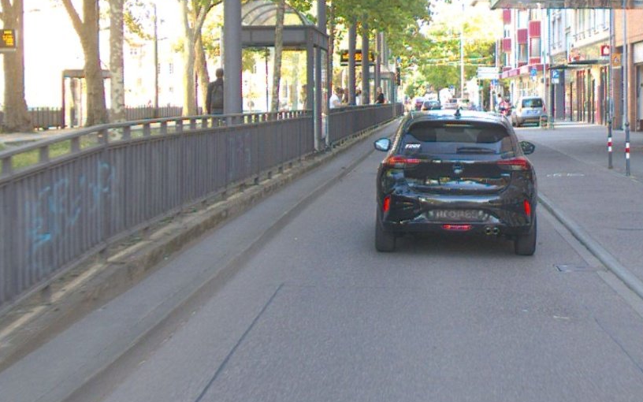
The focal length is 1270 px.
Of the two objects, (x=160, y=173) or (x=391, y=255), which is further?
(x=391, y=255)

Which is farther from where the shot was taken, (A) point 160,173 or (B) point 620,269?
(B) point 620,269

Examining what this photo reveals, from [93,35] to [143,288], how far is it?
49.2m

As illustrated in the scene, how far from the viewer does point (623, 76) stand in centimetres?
6150

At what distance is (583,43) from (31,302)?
67812mm

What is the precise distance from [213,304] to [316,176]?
13367 mm

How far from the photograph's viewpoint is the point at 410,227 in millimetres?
12388

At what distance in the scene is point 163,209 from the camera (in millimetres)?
11356

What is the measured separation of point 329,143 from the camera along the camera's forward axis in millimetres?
29379

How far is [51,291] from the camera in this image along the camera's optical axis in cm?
814

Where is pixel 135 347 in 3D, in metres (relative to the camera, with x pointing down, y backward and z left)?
(0.81, -7.67, 1.08)

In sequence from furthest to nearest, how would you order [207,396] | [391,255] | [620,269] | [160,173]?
1. [391,255]
2. [620,269]
3. [160,173]
4. [207,396]

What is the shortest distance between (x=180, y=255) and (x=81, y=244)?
2.62 meters

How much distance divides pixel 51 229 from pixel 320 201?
1158 centimetres

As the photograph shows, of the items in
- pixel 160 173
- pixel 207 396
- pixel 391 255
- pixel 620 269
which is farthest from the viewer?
pixel 391 255

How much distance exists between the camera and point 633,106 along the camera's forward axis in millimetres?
57489

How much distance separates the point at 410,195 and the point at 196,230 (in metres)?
2.07

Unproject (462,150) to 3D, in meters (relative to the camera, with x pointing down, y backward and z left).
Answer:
(-0.47, -12.43, -1.38)

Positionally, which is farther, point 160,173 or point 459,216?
point 459,216

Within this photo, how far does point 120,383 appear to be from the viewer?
7.15m

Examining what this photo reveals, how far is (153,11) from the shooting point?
6781cm

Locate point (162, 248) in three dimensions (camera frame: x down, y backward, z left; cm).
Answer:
(36, -1066, 129)

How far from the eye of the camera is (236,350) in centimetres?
816
